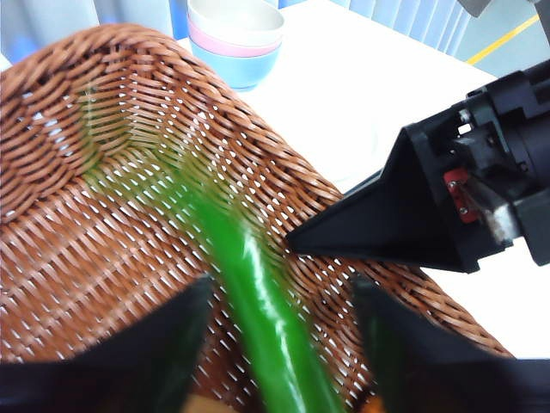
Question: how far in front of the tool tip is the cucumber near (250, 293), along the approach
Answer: 8.6 centimetres

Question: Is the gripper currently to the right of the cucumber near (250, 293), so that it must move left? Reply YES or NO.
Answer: YES

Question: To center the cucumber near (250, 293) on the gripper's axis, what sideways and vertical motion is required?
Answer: left 1.8 centimetres / down 5.9 centimetres

